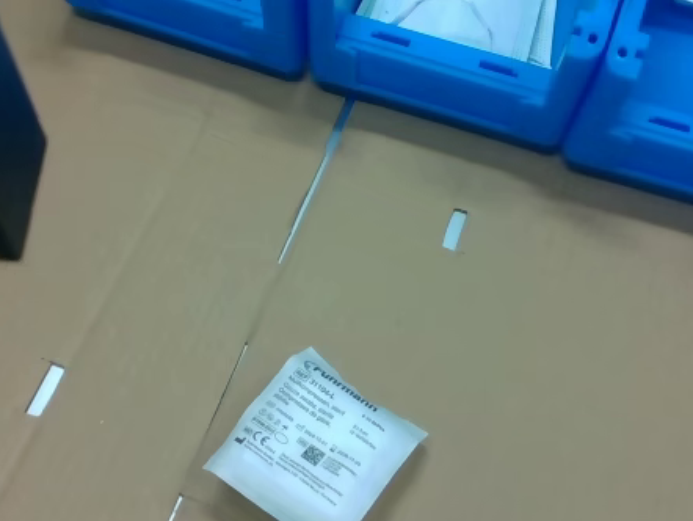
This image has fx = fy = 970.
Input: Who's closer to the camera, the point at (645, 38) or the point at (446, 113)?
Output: the point at (645, 38)
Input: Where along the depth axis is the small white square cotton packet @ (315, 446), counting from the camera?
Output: 42.7 centimeters
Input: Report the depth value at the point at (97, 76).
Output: 56.3 centimeters
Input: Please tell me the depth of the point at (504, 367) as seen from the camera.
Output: 48.8 centimeters
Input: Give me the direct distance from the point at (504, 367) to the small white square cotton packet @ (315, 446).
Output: 11.4 centimeters
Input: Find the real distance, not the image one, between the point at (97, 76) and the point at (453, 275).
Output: 23.7 centimeters
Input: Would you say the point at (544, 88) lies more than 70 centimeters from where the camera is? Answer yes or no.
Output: no
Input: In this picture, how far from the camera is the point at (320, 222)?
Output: 52.4 centimeters
